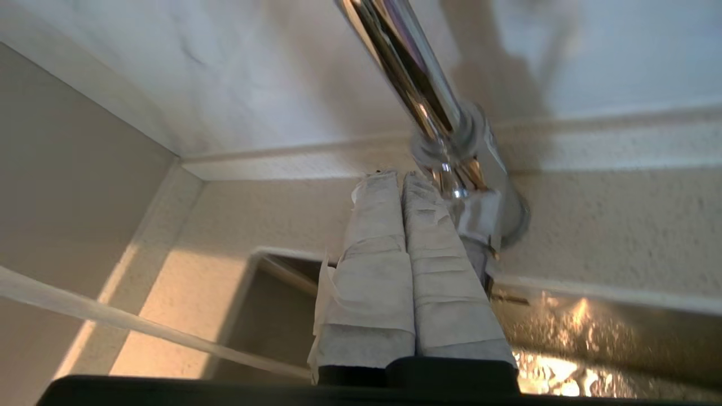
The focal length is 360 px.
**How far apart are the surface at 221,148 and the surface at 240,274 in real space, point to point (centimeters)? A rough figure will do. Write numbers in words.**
fifteen centimetres

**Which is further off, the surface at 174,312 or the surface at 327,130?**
the surface at 174,312

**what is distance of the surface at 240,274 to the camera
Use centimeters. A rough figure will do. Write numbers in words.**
thirty-nine centimetres

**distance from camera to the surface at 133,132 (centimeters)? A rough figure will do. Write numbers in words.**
forty-four centimetres

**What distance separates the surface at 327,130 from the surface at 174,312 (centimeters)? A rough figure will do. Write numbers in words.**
twenty-eight centimetres

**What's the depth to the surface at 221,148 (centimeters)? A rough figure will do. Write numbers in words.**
forty-three centimetres

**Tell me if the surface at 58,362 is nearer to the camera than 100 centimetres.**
yes

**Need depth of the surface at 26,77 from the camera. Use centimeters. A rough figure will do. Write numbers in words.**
thirty-six centimetres

